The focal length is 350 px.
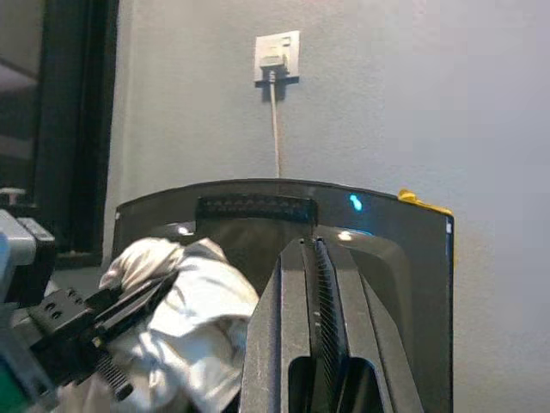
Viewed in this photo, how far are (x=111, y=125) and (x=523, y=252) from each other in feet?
2.719

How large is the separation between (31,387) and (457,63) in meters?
0.614

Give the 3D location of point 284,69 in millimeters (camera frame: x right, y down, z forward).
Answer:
(15, -243, 632)

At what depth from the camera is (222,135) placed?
670 millimetres

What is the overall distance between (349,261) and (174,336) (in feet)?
0.665

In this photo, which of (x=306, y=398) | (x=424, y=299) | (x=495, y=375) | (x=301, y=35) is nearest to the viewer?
(x=306, y=398)

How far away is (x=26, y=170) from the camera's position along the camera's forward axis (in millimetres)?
764

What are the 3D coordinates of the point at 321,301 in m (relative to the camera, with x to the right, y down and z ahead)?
(0.010, 0.022, 0.077)

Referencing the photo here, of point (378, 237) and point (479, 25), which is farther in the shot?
point (479, 25)

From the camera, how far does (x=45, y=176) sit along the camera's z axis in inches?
31.27

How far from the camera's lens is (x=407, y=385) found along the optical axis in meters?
0.066

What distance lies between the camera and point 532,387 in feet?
1.461

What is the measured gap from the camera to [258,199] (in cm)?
41.8

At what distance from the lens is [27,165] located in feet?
2.509

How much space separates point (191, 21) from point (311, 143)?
1.328 feet

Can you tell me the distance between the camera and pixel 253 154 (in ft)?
2.086

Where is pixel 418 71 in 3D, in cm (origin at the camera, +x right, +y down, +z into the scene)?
(22.3, -20.5, 54.2)

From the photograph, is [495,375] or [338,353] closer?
[338,353]

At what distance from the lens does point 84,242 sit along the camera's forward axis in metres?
0.840

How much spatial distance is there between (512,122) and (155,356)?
1.746 feet

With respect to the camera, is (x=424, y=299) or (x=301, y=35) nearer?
(x=424, y=299)

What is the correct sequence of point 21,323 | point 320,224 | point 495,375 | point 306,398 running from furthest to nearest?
point 495,375 > point 320,224 > point 21,323 > point 306,398
